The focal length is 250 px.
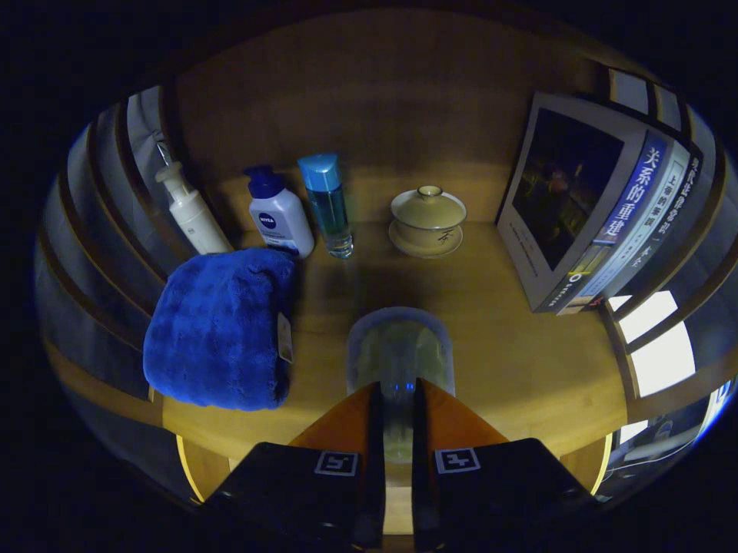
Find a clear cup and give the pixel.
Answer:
(399, 349)

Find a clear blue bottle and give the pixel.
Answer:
[327,203]

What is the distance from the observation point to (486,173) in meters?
0.26

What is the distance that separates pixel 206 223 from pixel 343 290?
22.3 centimetres

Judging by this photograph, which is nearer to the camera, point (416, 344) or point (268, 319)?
point (416, 344)

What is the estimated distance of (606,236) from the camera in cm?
10.8

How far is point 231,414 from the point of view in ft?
0.56

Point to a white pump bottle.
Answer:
(191, 211)

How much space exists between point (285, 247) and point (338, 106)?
0.673ft

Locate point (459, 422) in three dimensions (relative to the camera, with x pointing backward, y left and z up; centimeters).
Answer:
(-8.4, -3.7, -7.2)

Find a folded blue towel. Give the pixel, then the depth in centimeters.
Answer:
(218, 330), 17.1 centimeters

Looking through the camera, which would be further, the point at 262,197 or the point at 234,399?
the point at 262,197

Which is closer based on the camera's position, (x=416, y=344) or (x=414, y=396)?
(x=414, y=396)

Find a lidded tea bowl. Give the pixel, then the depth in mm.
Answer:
(427, 219), 245 mm

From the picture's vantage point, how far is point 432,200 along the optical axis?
24.0 cm

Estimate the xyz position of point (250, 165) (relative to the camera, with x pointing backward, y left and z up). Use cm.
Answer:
(-28.0, 16.8, 17.4)

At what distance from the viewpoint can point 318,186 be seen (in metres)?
0.22

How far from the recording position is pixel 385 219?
0.33m

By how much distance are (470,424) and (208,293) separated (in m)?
0.23

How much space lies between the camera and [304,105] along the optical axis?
8.40 inches

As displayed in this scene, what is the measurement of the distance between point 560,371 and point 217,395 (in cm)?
29.8

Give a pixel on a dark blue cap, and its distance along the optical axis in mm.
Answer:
(264, 186), 231 mm

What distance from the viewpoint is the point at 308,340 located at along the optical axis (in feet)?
0.73
